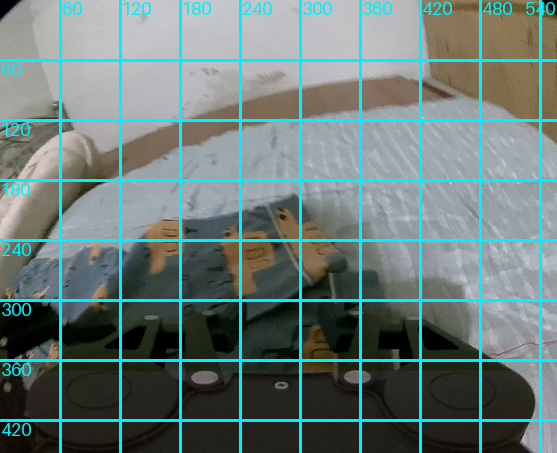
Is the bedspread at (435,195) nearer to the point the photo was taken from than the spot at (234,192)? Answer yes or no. yes
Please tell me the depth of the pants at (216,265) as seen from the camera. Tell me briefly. It's about 22.2 centimetres away.
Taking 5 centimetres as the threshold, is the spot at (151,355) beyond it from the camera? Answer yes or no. yes
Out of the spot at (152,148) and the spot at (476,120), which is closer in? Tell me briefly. Going with the spot at (476,120).
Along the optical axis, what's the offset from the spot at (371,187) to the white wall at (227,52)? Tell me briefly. It's 75.0 centimetres farther away.
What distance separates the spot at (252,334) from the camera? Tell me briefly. Its depth is about 16.0 centimetres.
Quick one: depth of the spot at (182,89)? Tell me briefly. I'd estimate 115.7 centimetres.
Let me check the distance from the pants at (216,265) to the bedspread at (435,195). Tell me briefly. 22.6 centimetres or so.
